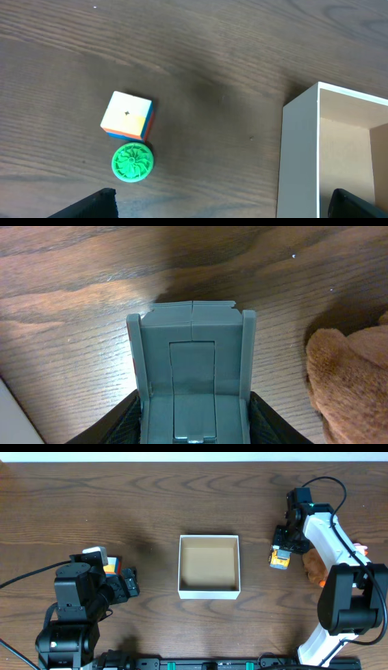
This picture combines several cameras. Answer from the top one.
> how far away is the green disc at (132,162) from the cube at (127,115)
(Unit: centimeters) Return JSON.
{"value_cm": 6.2}
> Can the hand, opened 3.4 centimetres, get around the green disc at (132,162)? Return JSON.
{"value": false}
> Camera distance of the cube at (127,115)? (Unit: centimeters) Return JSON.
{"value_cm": 27.9}
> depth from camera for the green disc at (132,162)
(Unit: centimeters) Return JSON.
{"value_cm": 28.7}
